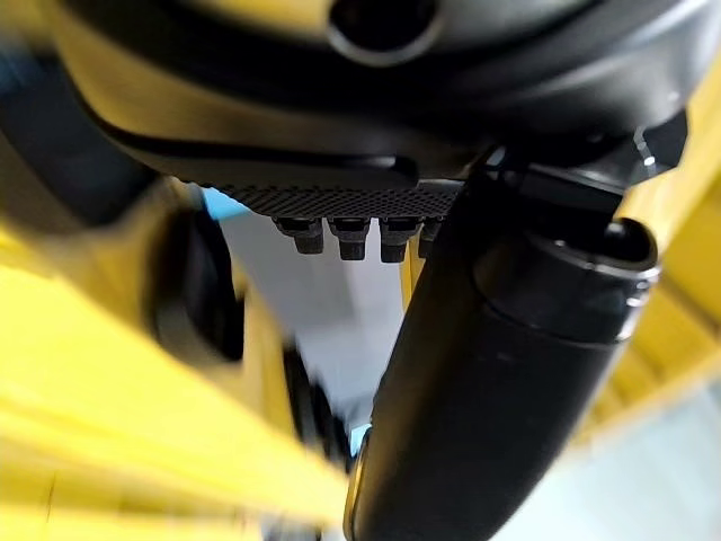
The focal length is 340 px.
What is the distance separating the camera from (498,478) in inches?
2.44

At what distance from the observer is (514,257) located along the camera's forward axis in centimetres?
5.0

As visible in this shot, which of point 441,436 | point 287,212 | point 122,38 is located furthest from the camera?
point 287,212

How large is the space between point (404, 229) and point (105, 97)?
0.112 metres

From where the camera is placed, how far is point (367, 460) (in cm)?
7.6

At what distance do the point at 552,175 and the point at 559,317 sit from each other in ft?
0.066

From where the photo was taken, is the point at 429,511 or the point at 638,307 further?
the point at 429,511

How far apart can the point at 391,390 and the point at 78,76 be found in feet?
0.234

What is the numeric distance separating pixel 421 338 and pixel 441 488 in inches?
1.24

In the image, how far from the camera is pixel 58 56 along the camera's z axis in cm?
18.3

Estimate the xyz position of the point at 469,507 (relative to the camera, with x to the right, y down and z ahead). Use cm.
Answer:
(1.8, 4.4, 6.7)

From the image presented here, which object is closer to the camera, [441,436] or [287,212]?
[441,436]

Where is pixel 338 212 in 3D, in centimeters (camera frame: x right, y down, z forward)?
(-1.0, -1.9, 9.3)

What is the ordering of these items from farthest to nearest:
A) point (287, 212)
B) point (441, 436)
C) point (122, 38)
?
1. point (287, 212)
2. point (441, 436)
3. point (122, 38)

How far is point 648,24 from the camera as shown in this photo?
3.7 centimetres

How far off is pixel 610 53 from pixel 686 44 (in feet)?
0.033

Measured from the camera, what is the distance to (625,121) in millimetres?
46

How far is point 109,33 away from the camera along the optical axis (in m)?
0.039

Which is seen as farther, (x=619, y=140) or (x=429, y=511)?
(x=429, y=511)

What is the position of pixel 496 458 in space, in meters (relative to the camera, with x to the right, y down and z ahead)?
(0.021, 0.031, 0.061)

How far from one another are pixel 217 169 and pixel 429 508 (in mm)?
77

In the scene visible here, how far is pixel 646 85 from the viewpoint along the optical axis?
4.2 centimetres

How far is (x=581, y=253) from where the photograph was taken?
47 mm
